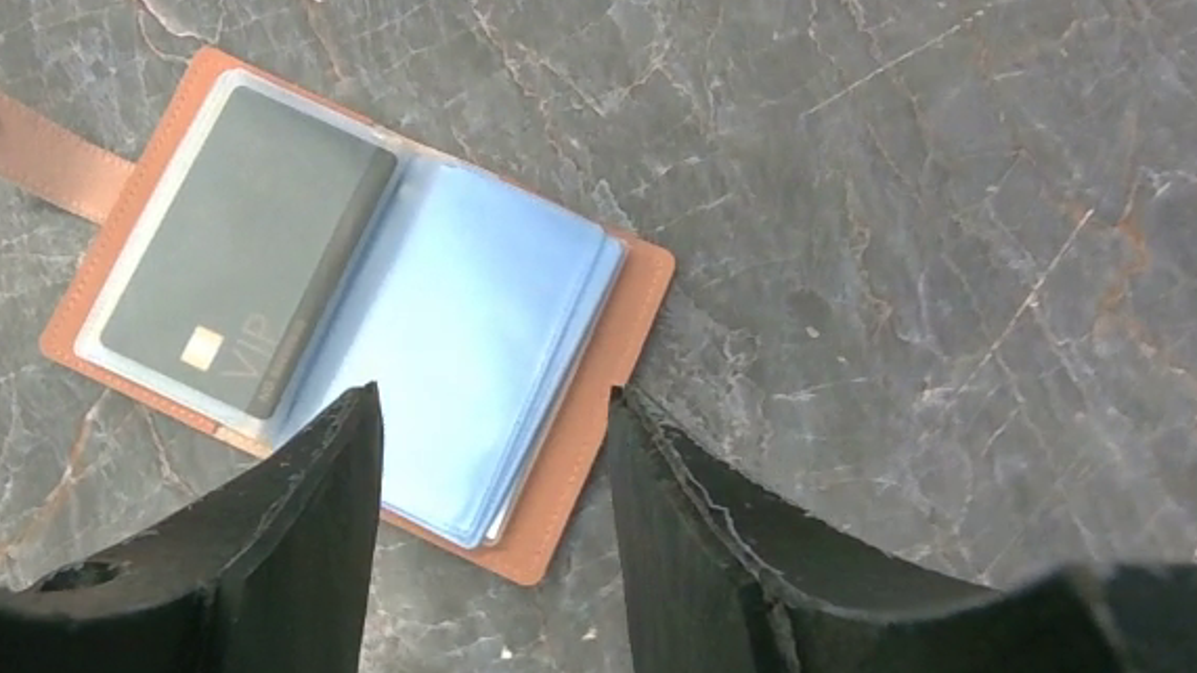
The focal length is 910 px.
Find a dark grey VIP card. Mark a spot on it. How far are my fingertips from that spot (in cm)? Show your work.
Where the fingertips would meet: at (493, 405), depth ≈ 15.0 cm
Dark grey VIP card: at (227, 294), depth ≈ 25.6 cm
Forward = object depth - fingertip depth = 25.6 - 15.0 = 10.6 cm
Right of the fingertips ≈ -7.6 cm
Down from the fingertips ≈ -1.9 cm
Straight-line distance = √(forward² + right² + down²) = √(10.6² + (-7.6)² + (-1.9)²) = 13.2 cm
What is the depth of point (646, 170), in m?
0.28
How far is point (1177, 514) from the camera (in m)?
0.26
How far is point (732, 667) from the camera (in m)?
0.07
